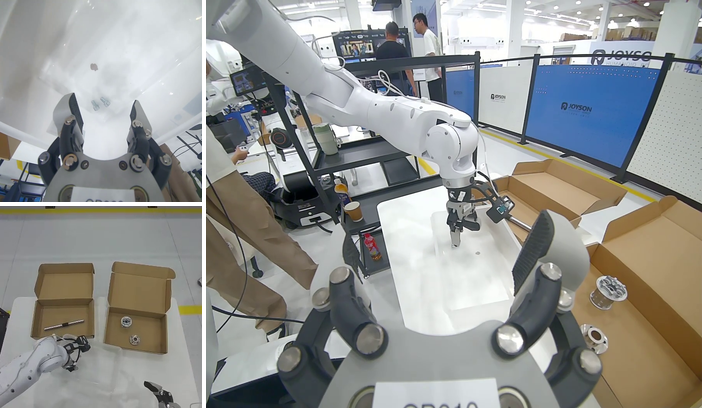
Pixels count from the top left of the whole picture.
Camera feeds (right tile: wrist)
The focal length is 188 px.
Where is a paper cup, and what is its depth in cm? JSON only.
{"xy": [355, 212], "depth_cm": 108.3}
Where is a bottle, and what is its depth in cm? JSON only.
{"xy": [371, 246], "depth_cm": 118.0}
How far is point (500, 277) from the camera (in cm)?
44.9
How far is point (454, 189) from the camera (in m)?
0.421
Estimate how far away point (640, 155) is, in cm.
164.7
